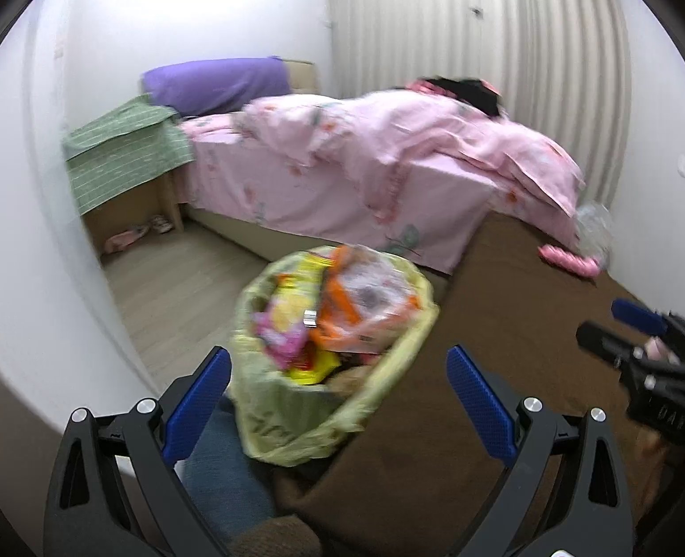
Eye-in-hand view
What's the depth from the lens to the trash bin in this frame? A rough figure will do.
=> 26 cm
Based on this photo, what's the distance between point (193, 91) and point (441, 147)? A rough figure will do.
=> 159 cm
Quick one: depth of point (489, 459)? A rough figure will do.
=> 15 cm
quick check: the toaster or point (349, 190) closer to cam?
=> no toaster in view
